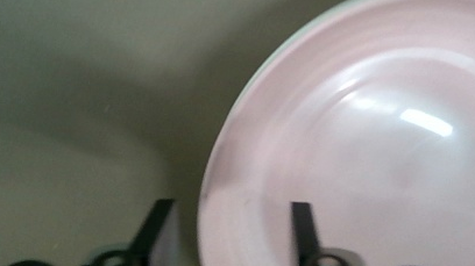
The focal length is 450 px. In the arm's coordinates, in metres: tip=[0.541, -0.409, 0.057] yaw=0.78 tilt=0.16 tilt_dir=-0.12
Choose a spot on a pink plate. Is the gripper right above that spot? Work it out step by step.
Pink plate: pixel (445, 116)
Where the gripper would land: (229, 202)
Offset right in the image ≈ 0.100 m
Offset up in the image ≈ 0.030 m
Image right, in the arm's axes = (cos(yaw), sin(yaw)) = (cos(0.78), sin(0.78)) = (0.711, 0.703)
Image up, in the arm's axes = (-sin(yaw), cos(yaw)) = (-0.703, 0.711)
Move = offset right · image right + offset up · image up = 0.100 · (0.711, 0.703) + 0.030 · (-0.703, 0.711) = (0.050, 0.092) m
Goal = tip + move = (0.541, -0.409) + (0.050, 0.092) = (0.591, -0.317) m
Length of the move = √(0.050² + 0.092²) = 0.105 m
Lined up (within 0.02 m)? 0.105 ≥ 0.02, so no
